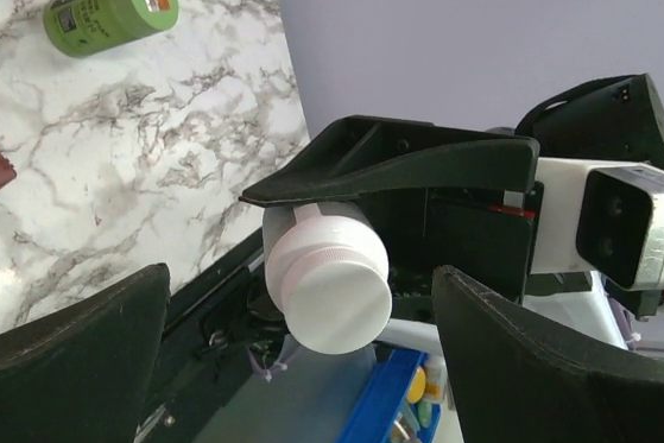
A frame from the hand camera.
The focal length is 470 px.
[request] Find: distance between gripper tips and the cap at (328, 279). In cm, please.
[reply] 1.6cm
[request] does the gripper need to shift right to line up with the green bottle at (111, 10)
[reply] No
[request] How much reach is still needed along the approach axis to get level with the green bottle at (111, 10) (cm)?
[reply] 25.8cm
